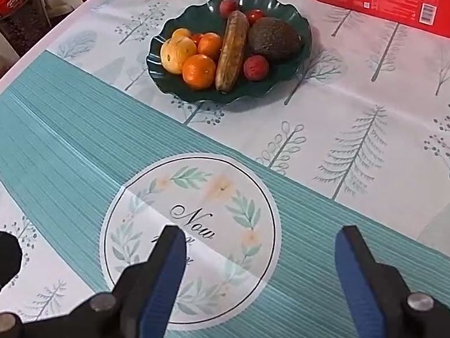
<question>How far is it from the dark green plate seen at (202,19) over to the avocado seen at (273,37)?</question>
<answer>168 millimetres.</answer>
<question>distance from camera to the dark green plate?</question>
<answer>553 millimetres.</answer>
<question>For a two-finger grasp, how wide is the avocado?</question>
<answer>73 millimetres.</answer>
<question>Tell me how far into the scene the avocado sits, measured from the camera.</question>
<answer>447 millimetres.</answer>
